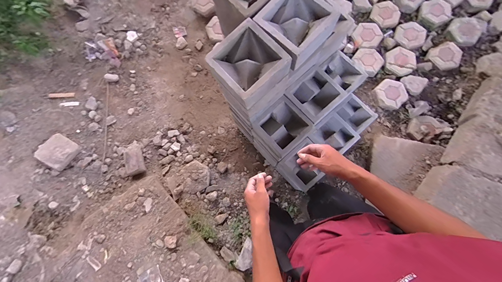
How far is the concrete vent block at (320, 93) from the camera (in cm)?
98.9
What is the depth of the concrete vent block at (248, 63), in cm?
71.2
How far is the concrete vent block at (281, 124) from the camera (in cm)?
97.1
